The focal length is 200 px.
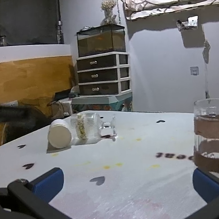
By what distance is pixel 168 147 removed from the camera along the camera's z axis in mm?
424

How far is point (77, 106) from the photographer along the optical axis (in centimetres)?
132.4

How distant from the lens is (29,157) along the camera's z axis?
1.501 ft

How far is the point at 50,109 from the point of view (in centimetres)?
140.4

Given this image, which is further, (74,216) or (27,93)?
(27,93)

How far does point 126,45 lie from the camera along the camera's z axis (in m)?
1.34

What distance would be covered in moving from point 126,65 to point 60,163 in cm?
101.3

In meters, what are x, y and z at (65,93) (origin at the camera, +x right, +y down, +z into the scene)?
(-0.342, -0.123, 1.530)

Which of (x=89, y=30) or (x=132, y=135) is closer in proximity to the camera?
(x=132, y=135)

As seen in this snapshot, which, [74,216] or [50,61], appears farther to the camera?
[50,61]

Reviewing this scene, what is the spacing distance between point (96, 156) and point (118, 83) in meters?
0.84

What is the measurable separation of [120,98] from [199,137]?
1009 millimetres

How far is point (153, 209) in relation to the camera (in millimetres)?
235

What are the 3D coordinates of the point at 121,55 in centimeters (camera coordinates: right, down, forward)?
(7.3, -34.5, 125.6)

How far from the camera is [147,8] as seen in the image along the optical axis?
1156 millimetres

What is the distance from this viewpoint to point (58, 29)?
1.57 metres

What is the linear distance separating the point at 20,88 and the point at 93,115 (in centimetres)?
89.8
